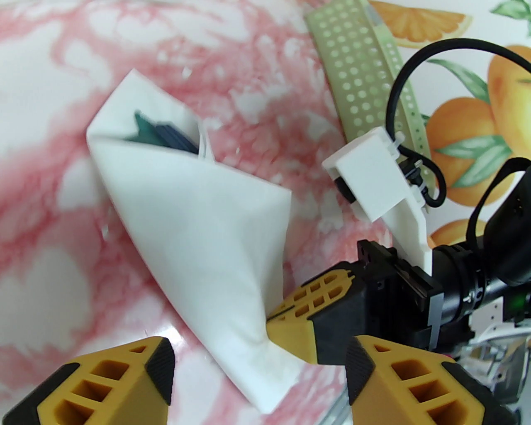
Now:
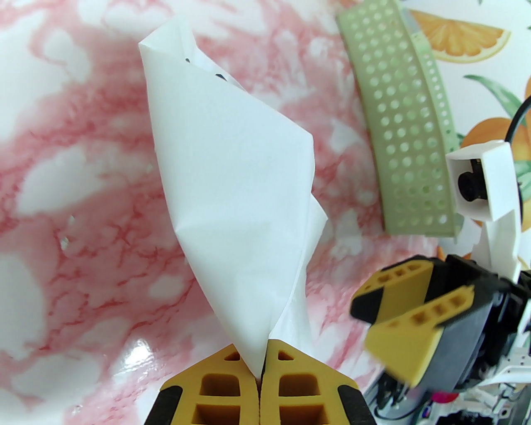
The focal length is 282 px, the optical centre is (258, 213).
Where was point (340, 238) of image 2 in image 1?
[324, 214]
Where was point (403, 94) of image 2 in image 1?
[369, 84]
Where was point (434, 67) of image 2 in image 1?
[397, 55]
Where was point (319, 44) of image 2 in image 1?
[292, 44]
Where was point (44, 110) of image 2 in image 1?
[74, 114]
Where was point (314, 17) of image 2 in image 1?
[286, 19]
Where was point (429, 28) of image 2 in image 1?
[391, 18]
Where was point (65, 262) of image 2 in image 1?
[107, 248]
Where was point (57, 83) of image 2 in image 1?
[83, 90]
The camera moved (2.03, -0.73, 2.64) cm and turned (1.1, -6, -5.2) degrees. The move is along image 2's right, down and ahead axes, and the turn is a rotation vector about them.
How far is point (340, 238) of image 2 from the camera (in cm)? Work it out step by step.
Same point in image 1: (324, 214)
Lens distortion: small
Corrected for the turn = (324, 214) rotated by (-1.1, 6, 5.2) degrees = (355, 227)
Disparity in x = 355 − 340 = 15 px
Pixels from centre = 355 − 258 = 97 px
Depth = (focal length × move right − pixels from centre × move ahead) ÷ disparity = (282 × 2.03 − 97 × 2.64) ÷ 15 = (572.46 − 256.08) ÷ 15 = 316.38 ÷ 15 = 21.1 cm
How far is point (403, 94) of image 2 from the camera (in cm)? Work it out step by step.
Same point in image 1: (369, 84)
Lens distortion: too large to triangulate
Depth ≈ 22.9 cm
